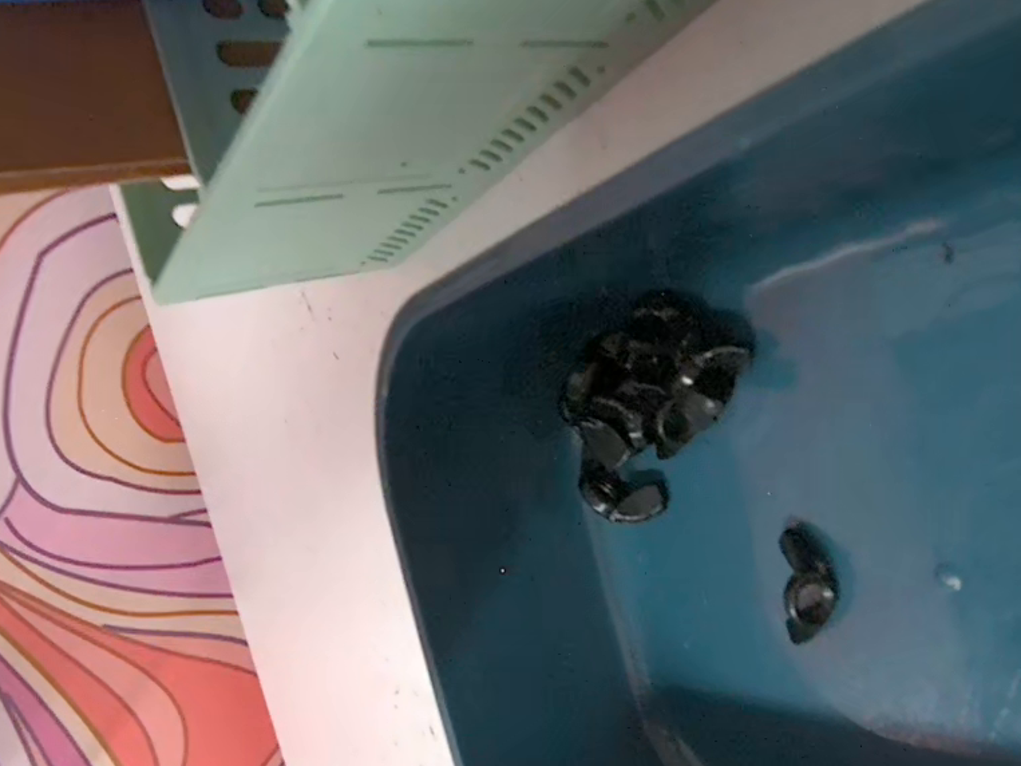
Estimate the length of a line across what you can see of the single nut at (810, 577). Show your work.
Actual size ≈ 2.5 cm
Edges: (808, 526), (813, 638)
Size in pixels = √((813 − 808)² + (638 − 526)²) = 112 px
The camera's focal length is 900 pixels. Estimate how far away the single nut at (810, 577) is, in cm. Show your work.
Distance from the camera = focal length × actual size ÷ size in pixels = 900 × 2.5 ÷ 112 = 20.1 cm
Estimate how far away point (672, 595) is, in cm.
26.4
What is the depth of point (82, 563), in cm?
65.4
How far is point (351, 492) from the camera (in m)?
0.441
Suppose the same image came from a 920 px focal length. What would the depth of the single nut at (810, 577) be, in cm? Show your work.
Distance from the camera = focal length × actual size ÷ size in pixels = 920 × 2.5 ÷ 112 = 20.5 cm
